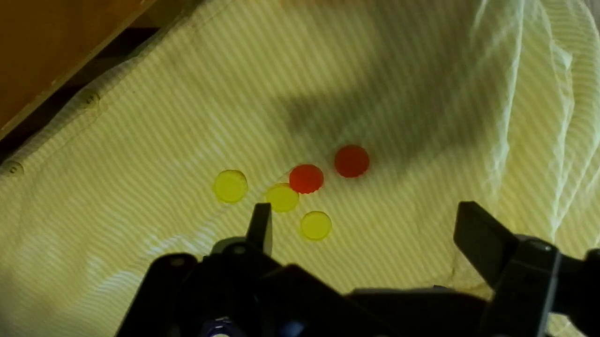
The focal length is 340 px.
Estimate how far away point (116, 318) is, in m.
0.41
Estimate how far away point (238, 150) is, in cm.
31.7
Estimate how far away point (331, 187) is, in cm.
33.2
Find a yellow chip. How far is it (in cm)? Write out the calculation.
Pixel: (230, 187)
Opposite edges: (213, 186), (247, 186)
Size in pixels = 247 - 213 = 34 px
True size ~ 3.3 cm
Depth = focal length * true size / size in pixels = 340 * 3.3 / 34 = 33.0 cm
